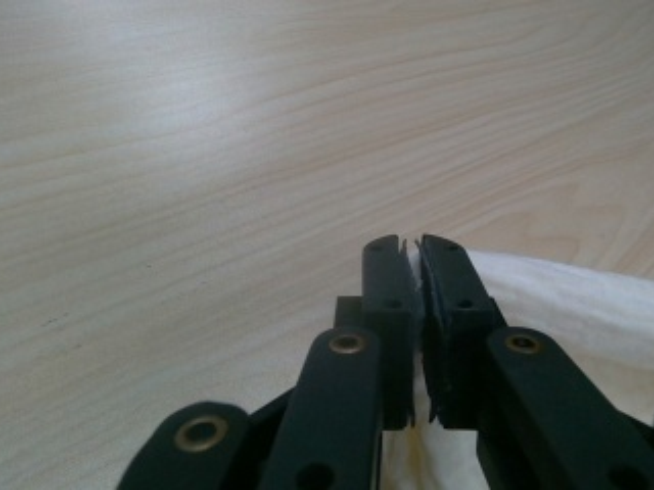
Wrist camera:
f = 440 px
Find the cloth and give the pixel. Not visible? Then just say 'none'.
(650, 317)
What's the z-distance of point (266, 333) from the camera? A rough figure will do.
Roughly 0.14 meters.
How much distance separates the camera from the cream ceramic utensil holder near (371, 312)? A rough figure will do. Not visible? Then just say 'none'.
none
